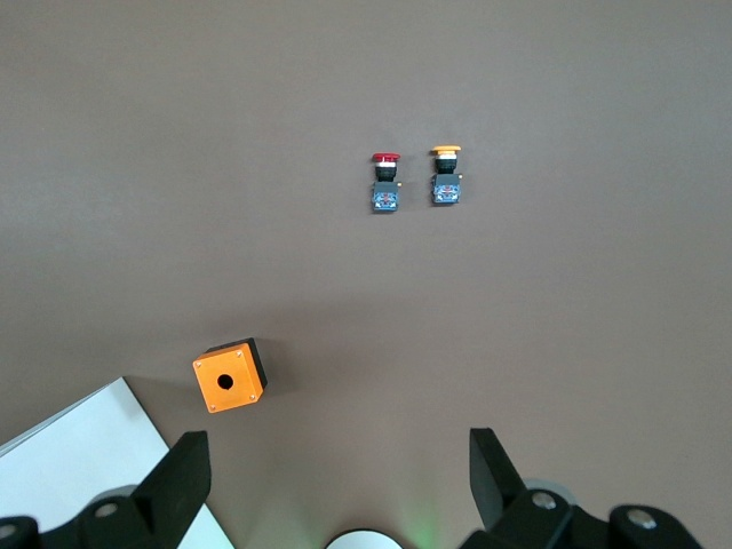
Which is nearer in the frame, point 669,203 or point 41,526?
point 41,526

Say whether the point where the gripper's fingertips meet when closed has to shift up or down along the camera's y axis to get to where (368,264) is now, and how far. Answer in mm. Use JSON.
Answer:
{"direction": "up", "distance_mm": 76}

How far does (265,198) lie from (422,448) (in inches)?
17.56

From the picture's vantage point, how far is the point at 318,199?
0.633 m

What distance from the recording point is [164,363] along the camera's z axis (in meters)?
0.665

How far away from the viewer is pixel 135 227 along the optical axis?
63.8cm

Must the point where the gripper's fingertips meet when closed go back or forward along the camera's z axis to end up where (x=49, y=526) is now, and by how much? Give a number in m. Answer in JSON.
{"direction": "forward", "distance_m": 0.276}

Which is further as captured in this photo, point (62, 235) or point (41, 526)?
point (62, 235)

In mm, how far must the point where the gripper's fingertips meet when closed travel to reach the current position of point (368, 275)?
487

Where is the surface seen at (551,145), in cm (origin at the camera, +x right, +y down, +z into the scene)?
(25.8, -18.4, 62.0)

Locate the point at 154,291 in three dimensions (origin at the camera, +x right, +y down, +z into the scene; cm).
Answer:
(-31.5, 2.2, 65.1)

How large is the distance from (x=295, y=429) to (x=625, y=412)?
50.7 cm

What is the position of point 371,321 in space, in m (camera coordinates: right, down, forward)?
(0.004, 0.068, 0.657)

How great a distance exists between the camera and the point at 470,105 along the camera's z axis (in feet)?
2.012

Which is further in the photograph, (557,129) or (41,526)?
(557,129)

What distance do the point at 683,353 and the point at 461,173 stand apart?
1.424ft

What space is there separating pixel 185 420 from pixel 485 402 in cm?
46.0

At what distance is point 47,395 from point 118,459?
0.669ft

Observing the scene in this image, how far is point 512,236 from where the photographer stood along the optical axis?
63.8 cm

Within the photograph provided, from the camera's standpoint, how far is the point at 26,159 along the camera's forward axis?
626 mm

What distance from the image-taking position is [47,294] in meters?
0.652

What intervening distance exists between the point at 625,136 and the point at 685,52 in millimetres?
134

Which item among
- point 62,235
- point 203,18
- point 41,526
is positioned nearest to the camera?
point 41,526

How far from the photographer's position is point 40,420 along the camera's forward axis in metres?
0.676

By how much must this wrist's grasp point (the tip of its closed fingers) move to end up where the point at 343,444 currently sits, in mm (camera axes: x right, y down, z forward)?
(-28, 200, 518)

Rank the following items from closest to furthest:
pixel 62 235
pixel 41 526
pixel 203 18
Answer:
pixel 41 526
pixel 203 18
pixel 62 235

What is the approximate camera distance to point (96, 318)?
0.657 metres
